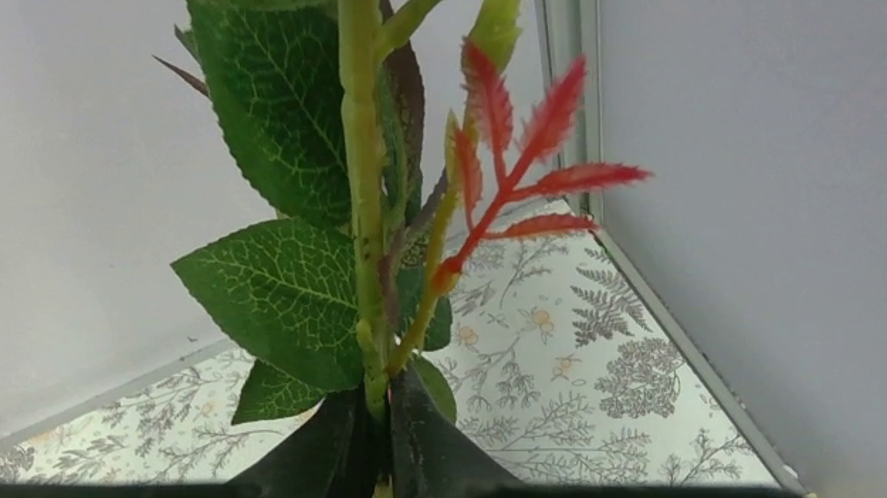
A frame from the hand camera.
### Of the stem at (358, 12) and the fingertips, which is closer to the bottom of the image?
The fingertips

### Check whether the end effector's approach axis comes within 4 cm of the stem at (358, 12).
No

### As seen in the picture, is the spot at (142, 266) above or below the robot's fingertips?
Above

